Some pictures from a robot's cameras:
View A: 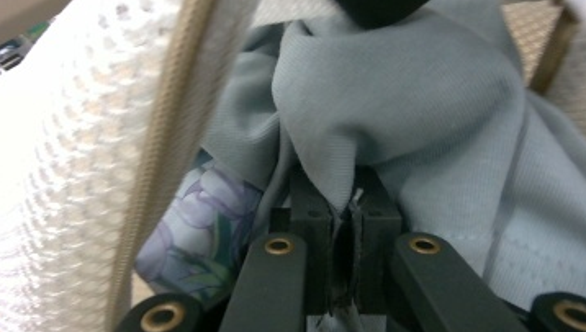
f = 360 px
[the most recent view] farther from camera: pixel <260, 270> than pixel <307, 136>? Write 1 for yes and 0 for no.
0
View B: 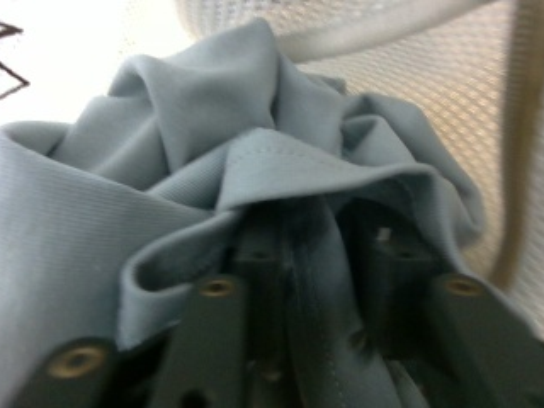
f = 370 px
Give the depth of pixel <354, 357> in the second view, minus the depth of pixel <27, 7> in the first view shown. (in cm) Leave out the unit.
-113.9
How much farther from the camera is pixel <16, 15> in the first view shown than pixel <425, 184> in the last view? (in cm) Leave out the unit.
112.7
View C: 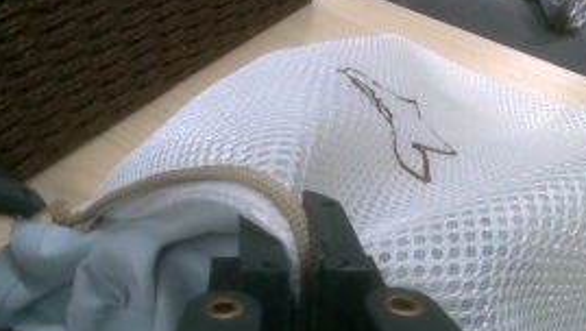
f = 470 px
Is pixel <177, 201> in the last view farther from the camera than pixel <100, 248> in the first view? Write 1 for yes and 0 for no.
1
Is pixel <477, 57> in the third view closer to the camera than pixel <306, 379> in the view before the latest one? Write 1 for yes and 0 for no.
0
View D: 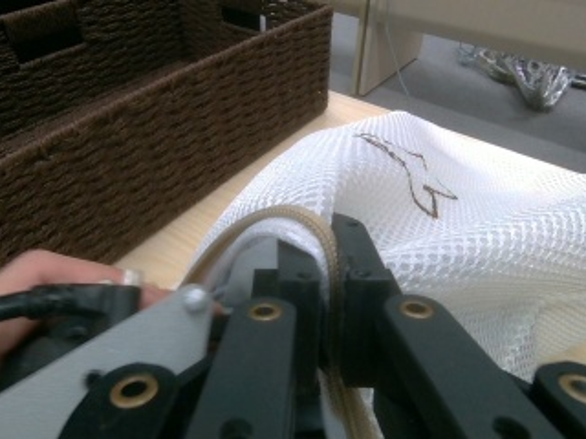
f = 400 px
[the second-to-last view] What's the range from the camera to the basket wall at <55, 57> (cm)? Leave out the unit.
25.6
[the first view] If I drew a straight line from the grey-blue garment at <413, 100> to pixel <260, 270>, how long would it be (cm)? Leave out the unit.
5.2
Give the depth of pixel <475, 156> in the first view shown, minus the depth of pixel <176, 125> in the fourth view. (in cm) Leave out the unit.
-22.8
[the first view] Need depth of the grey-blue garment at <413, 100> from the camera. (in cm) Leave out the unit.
8.3
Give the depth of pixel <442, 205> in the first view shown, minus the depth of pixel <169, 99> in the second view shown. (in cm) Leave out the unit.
-2.3
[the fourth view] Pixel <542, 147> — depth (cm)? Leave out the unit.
153.3
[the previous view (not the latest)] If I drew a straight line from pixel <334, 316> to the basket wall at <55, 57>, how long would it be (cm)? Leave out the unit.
24.2
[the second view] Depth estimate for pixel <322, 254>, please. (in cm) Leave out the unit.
8.6
